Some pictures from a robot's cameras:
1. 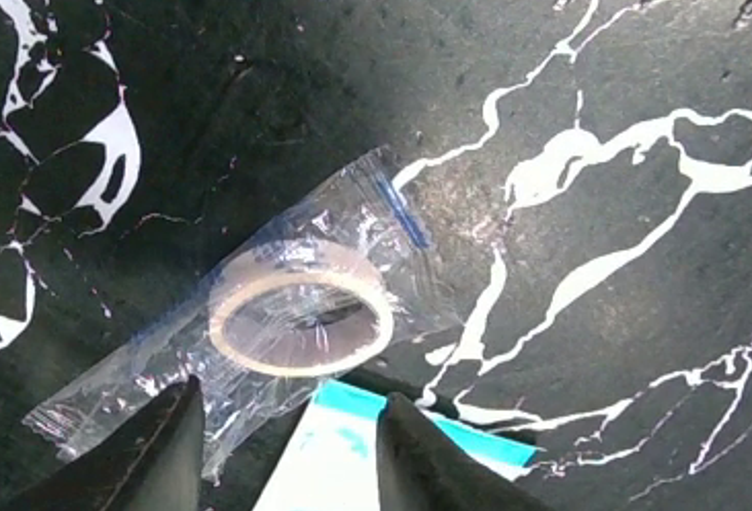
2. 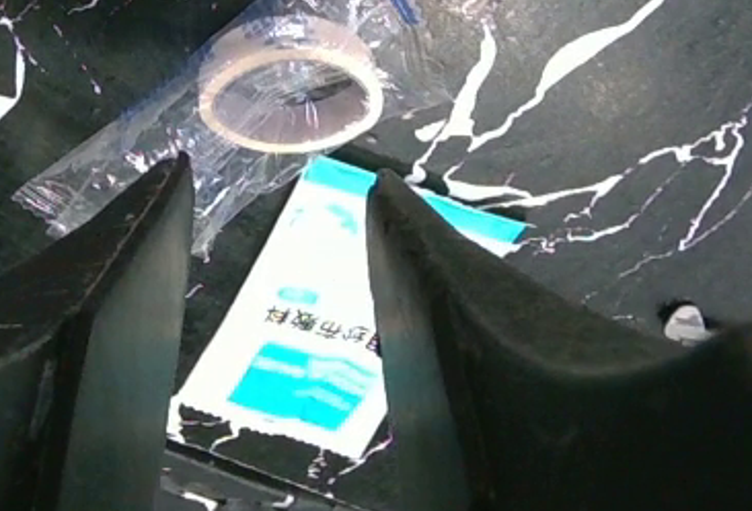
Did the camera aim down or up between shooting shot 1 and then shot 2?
down

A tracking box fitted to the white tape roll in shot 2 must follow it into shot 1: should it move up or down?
down

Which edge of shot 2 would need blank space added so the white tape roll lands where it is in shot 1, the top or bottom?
top

